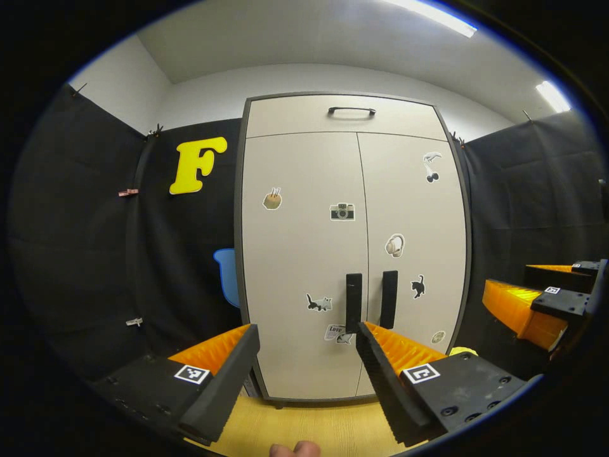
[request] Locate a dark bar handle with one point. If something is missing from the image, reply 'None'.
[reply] (x=351, y=109)
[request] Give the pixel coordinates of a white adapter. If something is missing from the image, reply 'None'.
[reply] None
